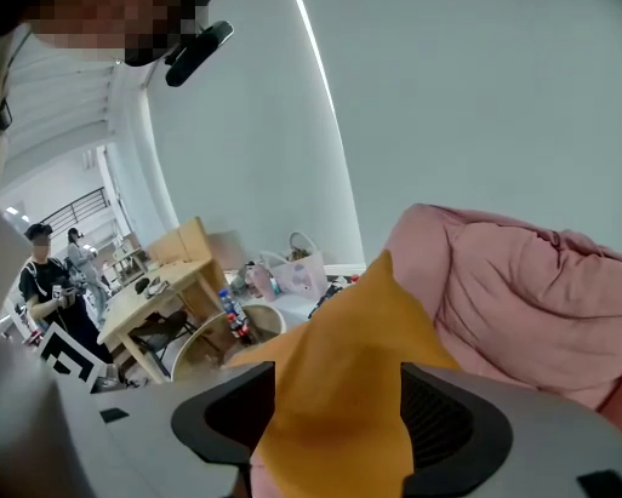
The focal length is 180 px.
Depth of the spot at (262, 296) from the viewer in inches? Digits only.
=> 44.4
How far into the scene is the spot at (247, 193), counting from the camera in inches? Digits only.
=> 41.5
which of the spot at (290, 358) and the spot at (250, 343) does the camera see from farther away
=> spot at (250, 343)
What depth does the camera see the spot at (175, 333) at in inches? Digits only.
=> 41.8
